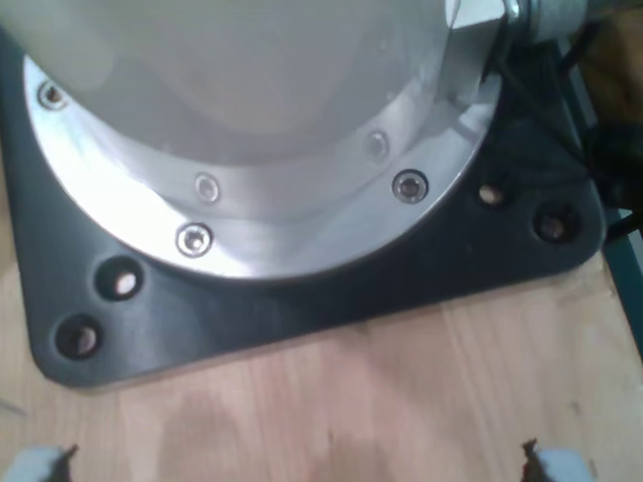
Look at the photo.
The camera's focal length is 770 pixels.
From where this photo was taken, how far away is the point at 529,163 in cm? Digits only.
19.9
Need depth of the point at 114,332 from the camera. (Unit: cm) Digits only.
19.3
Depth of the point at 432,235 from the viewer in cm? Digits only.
19.5
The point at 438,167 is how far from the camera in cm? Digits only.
18.8
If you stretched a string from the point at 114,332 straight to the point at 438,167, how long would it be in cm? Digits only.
9.0
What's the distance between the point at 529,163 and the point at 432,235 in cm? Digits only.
3.2
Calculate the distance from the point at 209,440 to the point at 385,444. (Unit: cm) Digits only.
4.3
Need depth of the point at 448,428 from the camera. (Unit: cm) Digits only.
18.9
